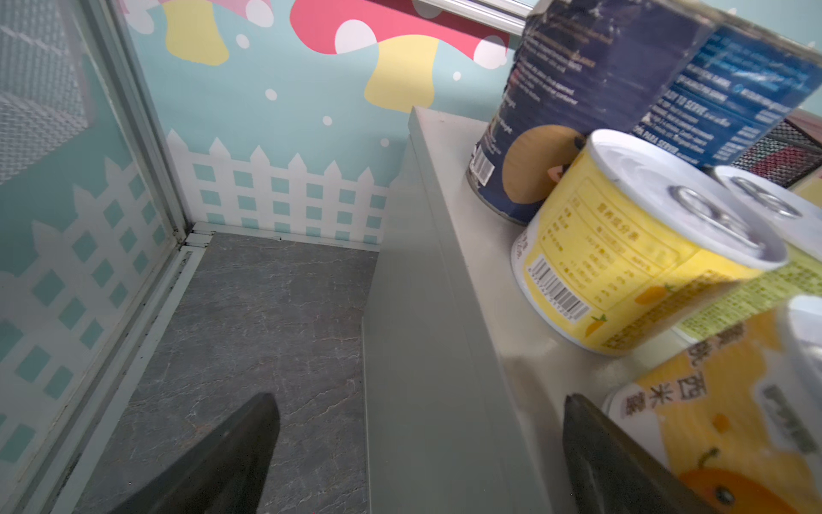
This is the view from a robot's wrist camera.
The span of the short yellow-label can near (640, 240) along its longest direction is 9.1 cm.
In this image, the depth of the silver pull-tab lid near (692, 200) is roughly 11.0 cm.
The Euclidean distance from the short yellow-label can near (640, 240) to the silver pull-tab lid near (692, 200) measures 4.1 cm.
In this image, the depth of the short yellow-label can near (640, 240) is roughly 9.2 cm.
